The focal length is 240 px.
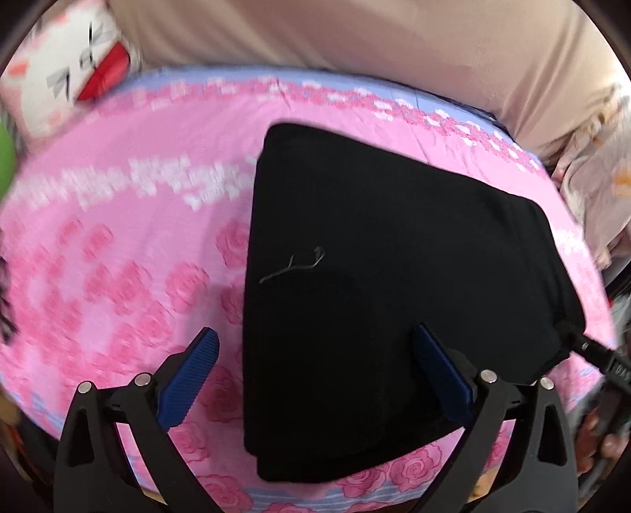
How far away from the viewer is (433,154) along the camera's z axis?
0.297m

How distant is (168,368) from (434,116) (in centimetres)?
54.3

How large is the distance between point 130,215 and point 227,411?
194 mm

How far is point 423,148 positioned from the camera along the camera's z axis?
30.0 centimetres

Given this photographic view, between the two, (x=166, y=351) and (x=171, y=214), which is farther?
(x=171, y=214)

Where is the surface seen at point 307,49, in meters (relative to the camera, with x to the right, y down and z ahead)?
(-0.012, -0.427, 0.365)

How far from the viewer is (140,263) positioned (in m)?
0.162

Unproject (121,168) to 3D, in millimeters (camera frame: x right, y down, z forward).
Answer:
(-235, -108, 212)

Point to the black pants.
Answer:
[379,284]

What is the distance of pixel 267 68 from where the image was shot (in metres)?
0.412

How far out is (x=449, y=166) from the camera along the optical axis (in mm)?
287

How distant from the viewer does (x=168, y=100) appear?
309 mm

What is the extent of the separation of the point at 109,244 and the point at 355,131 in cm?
31.7

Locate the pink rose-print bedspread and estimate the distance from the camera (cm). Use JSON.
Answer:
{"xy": [118, 245], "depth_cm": 16.6}

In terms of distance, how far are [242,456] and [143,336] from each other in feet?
0.347

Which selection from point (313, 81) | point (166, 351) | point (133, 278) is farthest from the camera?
point (313, 81)

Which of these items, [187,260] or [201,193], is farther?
[201,193]

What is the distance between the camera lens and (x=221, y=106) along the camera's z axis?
0.298 metres

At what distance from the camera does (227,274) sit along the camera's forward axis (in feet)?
0.551
